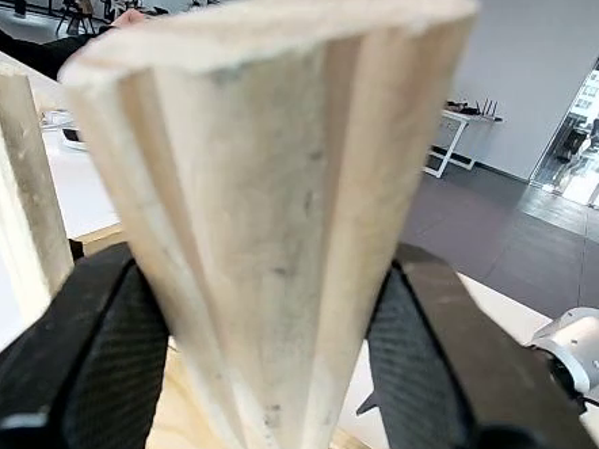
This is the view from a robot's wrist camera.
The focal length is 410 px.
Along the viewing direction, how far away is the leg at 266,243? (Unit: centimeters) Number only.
6.2
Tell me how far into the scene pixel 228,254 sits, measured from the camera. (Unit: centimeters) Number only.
6.3
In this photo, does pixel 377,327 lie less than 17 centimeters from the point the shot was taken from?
yes
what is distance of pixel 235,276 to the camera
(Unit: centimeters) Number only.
6.6
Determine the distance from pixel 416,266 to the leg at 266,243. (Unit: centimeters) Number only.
2.8
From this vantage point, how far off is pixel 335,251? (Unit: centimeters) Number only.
6.6
